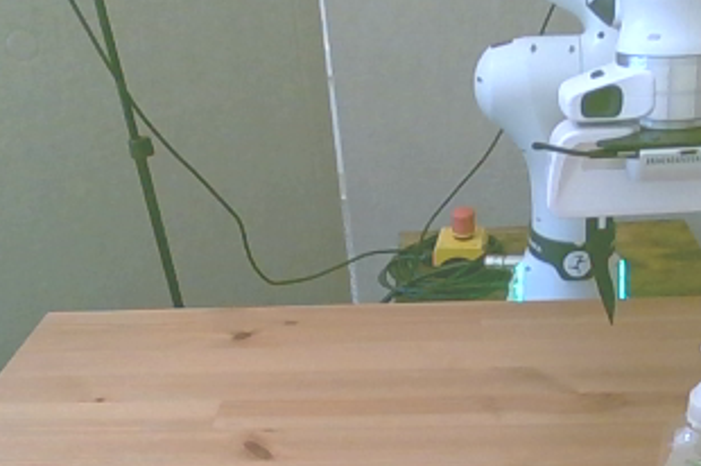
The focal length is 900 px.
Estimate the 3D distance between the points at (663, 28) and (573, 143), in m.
0.103
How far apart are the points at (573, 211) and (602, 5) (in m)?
0.158
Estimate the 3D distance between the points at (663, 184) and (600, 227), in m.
0.060
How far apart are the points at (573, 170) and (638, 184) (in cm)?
5.3
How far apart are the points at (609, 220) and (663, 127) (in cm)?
8.7
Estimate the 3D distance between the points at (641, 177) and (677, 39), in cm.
10.9
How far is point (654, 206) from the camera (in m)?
0.718
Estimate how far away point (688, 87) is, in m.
0.650
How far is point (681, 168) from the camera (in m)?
0.703
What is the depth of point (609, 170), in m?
0.706
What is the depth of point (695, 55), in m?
0.641
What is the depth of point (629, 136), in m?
0.683
